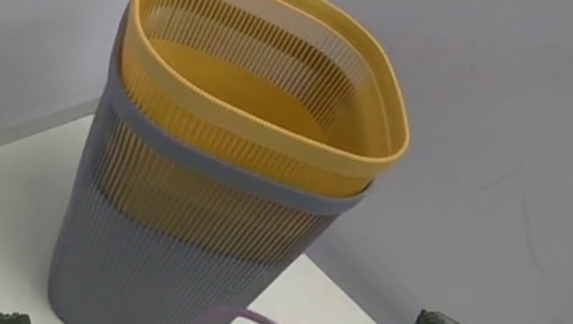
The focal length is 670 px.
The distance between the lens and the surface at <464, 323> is thirty-six inches.
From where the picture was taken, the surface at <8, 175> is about thirty-one inches away.
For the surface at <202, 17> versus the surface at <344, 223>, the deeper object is the surface at <344, 223>.
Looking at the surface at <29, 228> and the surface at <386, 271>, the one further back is the surface at <386, 271>.
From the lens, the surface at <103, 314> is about twenty-six inches away.
